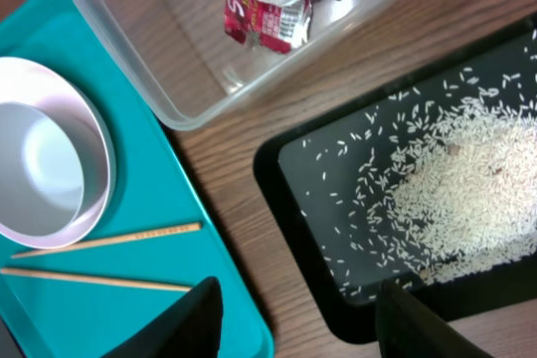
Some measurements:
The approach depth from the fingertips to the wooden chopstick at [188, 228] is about eight inches.
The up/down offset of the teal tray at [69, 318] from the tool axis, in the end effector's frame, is nine inches down.
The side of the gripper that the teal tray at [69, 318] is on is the left.
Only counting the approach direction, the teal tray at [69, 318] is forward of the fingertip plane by eight inches.
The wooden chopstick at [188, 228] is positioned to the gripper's left.
